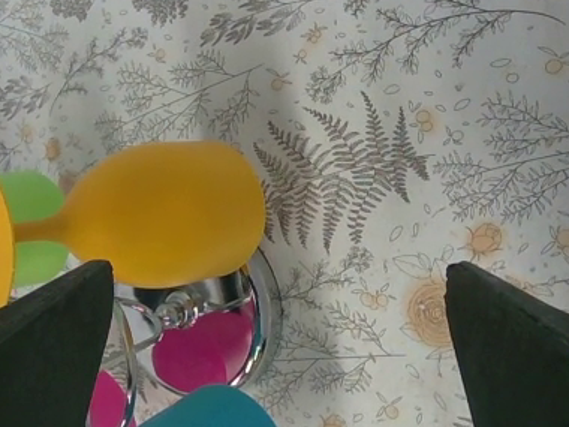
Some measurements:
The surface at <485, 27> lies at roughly 34.3 cm from the camera.
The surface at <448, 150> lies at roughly 36.1 cm from the camera.
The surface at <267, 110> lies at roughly 41.7 cm from the camera.
